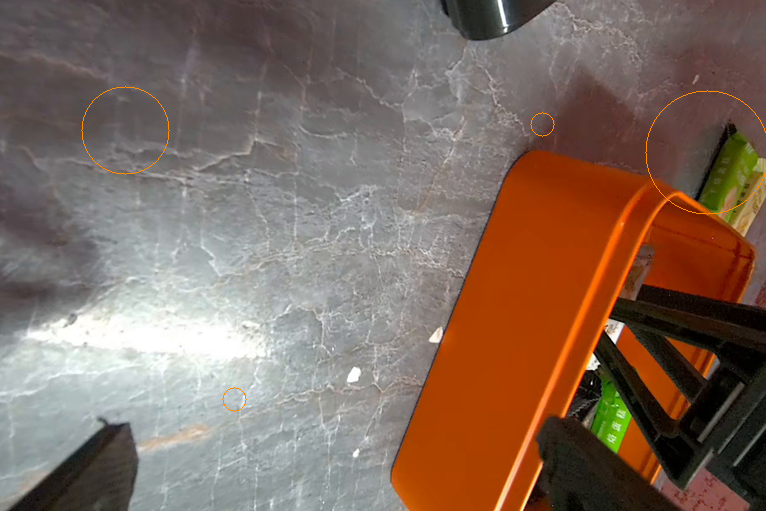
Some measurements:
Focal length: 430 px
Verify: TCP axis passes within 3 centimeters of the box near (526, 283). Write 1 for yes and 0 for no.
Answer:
0
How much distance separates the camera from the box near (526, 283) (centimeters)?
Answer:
18.3
